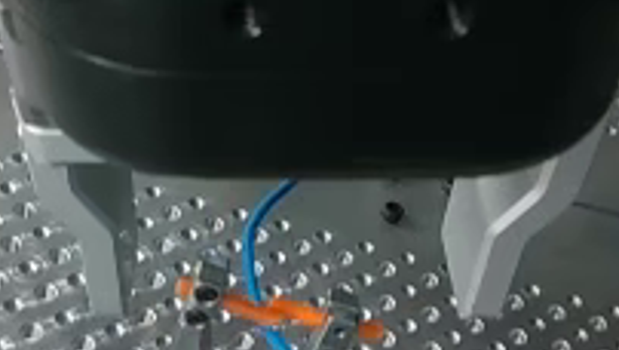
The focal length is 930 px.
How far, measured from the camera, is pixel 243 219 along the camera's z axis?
1.368ft

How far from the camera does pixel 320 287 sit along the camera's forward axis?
400mm

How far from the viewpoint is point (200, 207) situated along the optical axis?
0.415m

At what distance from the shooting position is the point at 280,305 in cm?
16.9

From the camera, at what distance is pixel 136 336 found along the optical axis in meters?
0.353

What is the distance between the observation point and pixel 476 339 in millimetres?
404

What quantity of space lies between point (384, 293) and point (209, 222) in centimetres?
8.3

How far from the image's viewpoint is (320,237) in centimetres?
42.5

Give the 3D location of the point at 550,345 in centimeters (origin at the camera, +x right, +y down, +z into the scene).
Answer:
(10.5, 7.5, 41.4)

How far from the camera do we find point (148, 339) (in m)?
0.355

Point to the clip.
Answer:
(258, 308)

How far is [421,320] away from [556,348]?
0.211 ft

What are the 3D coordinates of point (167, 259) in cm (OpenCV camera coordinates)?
(-6.0, 3.5, 38.6)

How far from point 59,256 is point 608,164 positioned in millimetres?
307
